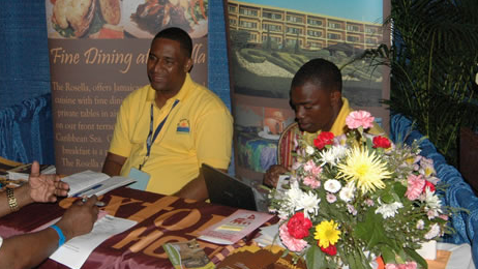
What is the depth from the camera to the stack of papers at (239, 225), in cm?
215.8
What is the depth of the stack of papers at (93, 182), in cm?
267.6
